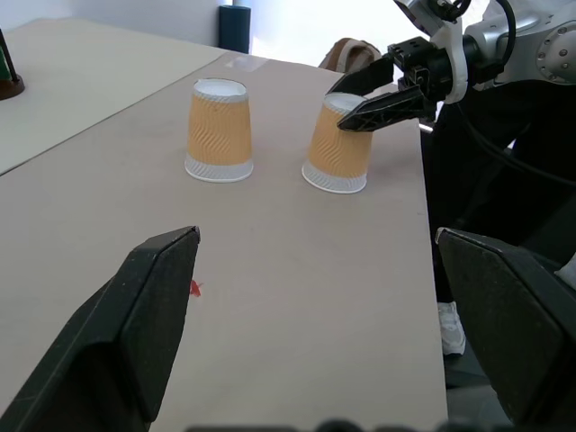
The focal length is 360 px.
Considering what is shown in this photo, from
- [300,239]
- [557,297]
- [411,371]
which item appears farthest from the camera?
[300,239]

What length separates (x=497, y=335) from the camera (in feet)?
0.246

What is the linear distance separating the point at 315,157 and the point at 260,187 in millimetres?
67

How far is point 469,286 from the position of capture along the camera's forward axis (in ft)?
0.281

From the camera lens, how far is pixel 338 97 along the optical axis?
0.359 metres

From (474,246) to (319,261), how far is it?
0.677ft

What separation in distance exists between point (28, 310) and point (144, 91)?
0.398m

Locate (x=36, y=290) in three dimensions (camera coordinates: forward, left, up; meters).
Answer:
(0.230, 0.167, -0.047)

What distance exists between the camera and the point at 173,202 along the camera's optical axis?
323 mm

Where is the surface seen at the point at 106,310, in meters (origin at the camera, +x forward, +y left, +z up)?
(0.062, 0.032, -0.016)

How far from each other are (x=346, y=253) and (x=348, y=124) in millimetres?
123

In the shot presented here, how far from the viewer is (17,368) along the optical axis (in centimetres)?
19.0

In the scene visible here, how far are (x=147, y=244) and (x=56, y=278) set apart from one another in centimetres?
20.6

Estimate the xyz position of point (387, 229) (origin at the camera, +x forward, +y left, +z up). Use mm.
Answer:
(334, -92, -10)

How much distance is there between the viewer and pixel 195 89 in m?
0.326

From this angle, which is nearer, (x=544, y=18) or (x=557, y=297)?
(x=557, y=297)

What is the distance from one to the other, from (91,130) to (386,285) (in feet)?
1.219

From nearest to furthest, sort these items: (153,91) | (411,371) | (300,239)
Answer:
(411,371)
(300,239)
(153,91)

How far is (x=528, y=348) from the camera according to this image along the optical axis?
0.216 ft

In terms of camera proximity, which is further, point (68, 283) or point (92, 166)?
point (92, 166)

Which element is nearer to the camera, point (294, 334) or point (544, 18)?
point (294, 334)

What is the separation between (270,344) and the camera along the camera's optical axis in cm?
22.2

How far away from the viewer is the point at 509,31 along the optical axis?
1.013ft
